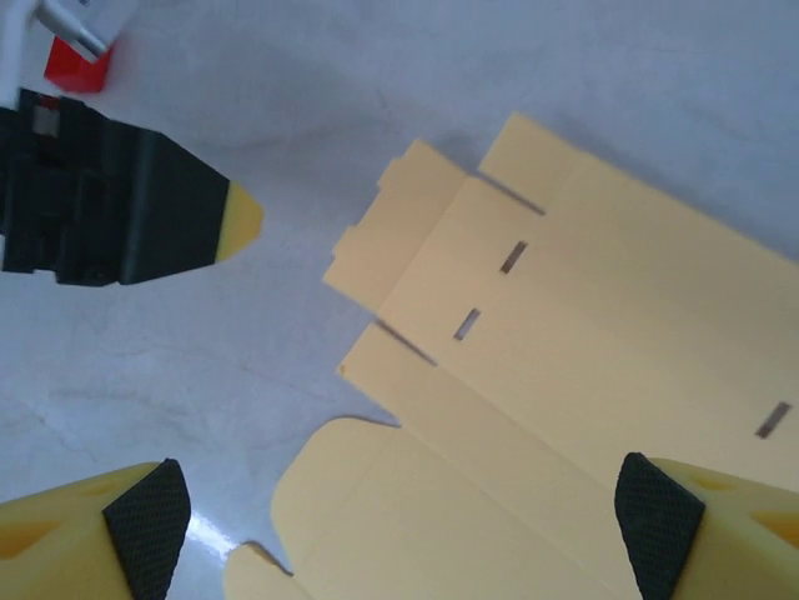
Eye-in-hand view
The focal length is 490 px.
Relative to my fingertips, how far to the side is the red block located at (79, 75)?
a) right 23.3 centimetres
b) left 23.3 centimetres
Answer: b
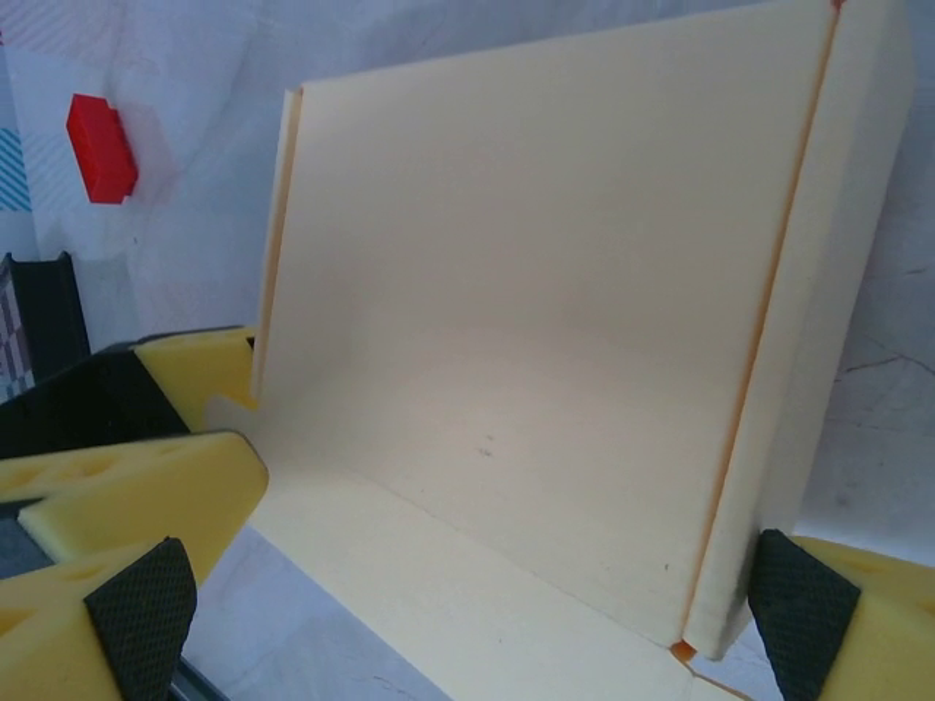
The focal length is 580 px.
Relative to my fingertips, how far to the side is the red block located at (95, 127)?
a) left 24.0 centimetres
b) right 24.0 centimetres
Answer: a
